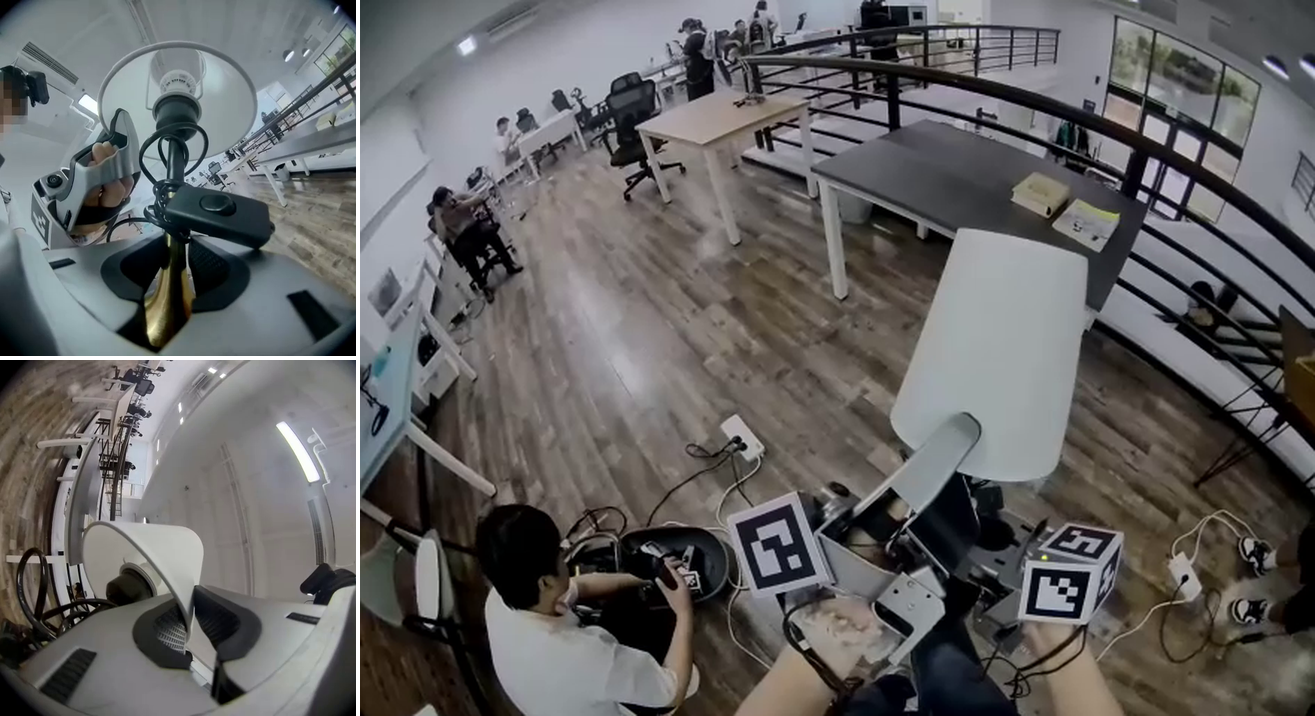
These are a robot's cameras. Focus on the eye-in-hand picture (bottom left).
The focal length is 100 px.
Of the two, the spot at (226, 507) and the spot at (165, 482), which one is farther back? The spot at (165, 482).
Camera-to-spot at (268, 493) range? It's roughly 161 cm from the lens.
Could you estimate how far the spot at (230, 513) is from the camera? Its depth is about 252 cm.
